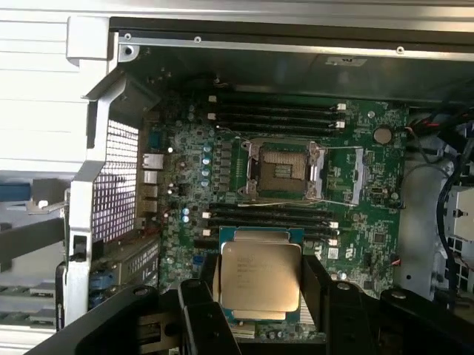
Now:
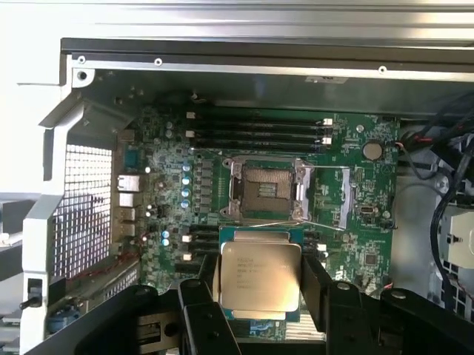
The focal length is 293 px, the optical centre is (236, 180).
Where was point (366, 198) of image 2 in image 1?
[376, 180]
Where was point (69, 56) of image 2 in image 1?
[116, 33]
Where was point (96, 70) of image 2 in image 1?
[140, 46]
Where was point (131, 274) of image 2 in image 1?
[152, 248]
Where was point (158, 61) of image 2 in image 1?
[198, 38]
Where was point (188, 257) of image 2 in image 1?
[207, 233]
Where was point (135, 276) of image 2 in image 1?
[156, 251]
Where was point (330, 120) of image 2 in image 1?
[344, 105]
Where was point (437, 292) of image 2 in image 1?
[441, 271]
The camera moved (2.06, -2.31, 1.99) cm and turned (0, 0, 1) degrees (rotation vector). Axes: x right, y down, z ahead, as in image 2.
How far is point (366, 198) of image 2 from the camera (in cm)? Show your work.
In image 1: (376, 180)
Lens distortion: small
With the camera's turn undone = (376, 180) rotated by (0, 0, -1) degrees = (376, 178)
Disparity in y = 178 − 198 = -20 px
Pixels from centre = 178 − 180 = -2 px
Depth = (focal length × move down − pixels from centre × move ahead) ÷ disparity = (293 × (-2.31) − (-2) × 1.99) ÷ (-20) = (-676.83 − (-3.98)) ÷ (-20) = -672.85 ÷ (-20) = 33.6 cm
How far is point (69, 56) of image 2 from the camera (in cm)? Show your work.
In image 1: (116, 33)
Lens distortion: small
With the camera's turn undone = (116, 33) rotated by (0, 0, -1) degrees = (113, 35)
Disparity in x = 113 − 69 = 44 px
Pixels from centre = 113 − 236 = -123 px
Depth = (focal length × move right − pixels from centre × move ahead) ÷ disparity = (293 × 2.06 − (-123) × 1.99) ÷ 44 = (603.58 − (-244.77)) ÷ 44 = 848.35 ÷ 44 = 19.3 cm
